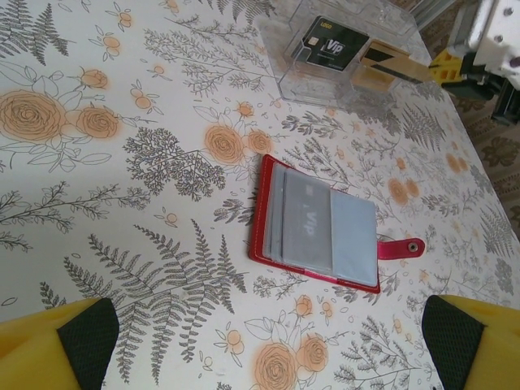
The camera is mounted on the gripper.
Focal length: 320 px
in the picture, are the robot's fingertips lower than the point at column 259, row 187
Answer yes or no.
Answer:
Yes.
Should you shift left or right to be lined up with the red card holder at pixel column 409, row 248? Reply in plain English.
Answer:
To line up with the red card holder at pixel column 409, row 248, the gripper must shift right.
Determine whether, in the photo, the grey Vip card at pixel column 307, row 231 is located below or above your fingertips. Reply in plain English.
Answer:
In the photo, the grey Vip card at pixel column 307, row 231 is above the fingertips.
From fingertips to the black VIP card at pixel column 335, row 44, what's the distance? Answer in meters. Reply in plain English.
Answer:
Straight-line range from the fingertips to the black VIP card at pixel column 335, row 44: 0.354 meters.
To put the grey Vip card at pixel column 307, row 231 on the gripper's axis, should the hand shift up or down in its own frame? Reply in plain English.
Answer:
To aim directly at the grey Vip card at pixel column 307, row 231, the end effector must shift, in its own frame, down.
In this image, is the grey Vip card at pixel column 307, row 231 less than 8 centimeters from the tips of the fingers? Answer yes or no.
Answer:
no
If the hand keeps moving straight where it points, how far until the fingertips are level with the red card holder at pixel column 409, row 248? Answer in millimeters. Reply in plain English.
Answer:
Along where the gripper points, the separation between its tips and the red card holder at pixel column 409, row 248 is 213 millimeters.
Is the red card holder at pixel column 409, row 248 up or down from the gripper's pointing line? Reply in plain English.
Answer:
In the gripper's frame, the vertical direction toward the red card holder at pixel column 409, row 248 is down.
